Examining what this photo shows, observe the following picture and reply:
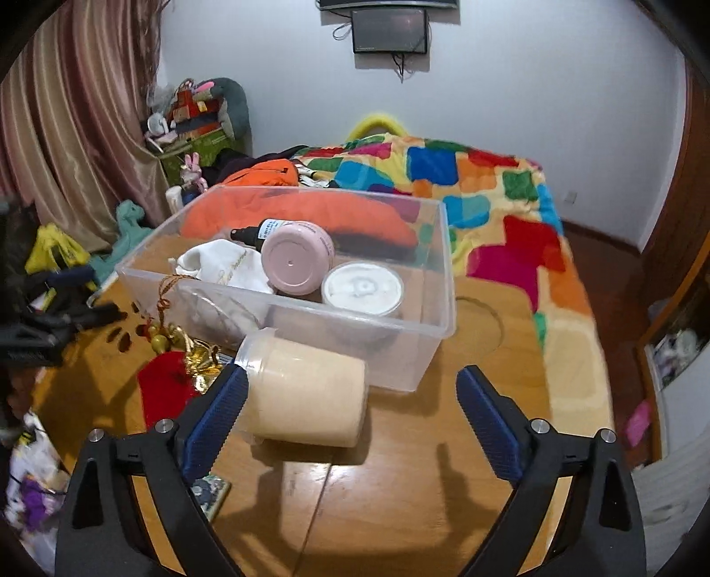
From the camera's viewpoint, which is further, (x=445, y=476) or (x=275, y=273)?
(x=275, y=273)

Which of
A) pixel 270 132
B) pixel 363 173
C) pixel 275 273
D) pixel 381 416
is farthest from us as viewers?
pixel 270 132

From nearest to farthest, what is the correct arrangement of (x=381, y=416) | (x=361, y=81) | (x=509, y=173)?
(x=381, y=416)
(x=509, y=173)
(x=361, y=81)

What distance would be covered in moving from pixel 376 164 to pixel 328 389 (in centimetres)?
72.8

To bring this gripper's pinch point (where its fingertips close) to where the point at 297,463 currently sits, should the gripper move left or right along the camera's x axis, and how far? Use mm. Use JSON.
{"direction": "left", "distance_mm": 33}

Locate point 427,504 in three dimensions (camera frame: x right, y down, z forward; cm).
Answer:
(4.6, 12.6, 12.4)

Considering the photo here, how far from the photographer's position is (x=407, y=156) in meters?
0.717

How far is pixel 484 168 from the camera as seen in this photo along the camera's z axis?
0.609m

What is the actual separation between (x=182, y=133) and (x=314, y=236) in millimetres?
1759

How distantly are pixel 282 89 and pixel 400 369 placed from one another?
71.61 inches

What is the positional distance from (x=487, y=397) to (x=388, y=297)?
0.424ft

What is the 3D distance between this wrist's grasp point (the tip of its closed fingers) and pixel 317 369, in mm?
17

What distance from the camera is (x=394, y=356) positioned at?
15.3 centimetres

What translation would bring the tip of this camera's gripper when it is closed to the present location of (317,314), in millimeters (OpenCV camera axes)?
(-17, -27, 10)

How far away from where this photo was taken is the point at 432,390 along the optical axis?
0.183m

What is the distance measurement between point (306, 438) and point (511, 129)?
173.2 cm

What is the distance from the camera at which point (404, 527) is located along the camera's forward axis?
0.114 m

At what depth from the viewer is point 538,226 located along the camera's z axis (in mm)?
492

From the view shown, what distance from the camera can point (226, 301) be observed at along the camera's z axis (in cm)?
15.3

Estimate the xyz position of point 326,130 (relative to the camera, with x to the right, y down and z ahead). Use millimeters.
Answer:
(-143, -1027, 1494)

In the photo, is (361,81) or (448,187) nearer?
(448,187)

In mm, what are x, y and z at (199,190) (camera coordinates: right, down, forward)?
(-632, -440, 967)

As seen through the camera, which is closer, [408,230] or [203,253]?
[203,253]

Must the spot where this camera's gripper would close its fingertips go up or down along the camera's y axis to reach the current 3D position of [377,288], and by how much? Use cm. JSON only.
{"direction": "up", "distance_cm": 4.2}

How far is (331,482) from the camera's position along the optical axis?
13.7 centimetres

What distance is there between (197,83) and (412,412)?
2260 mm

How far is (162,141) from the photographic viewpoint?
50.27 inches
